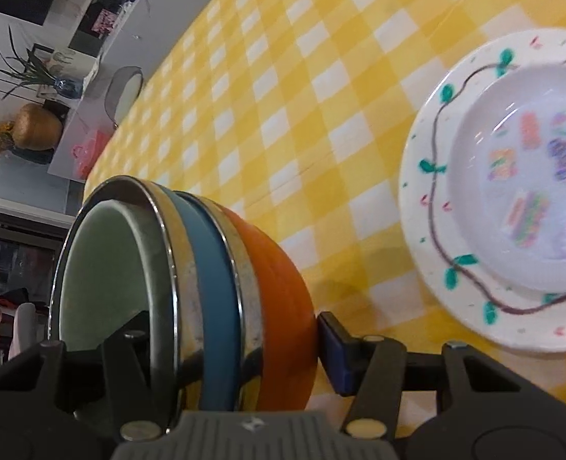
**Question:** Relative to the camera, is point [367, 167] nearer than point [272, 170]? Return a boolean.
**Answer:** True

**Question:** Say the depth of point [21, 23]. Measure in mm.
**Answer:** 1489 millimetres

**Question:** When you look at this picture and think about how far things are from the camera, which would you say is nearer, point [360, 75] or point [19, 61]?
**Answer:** Point [360, 75]

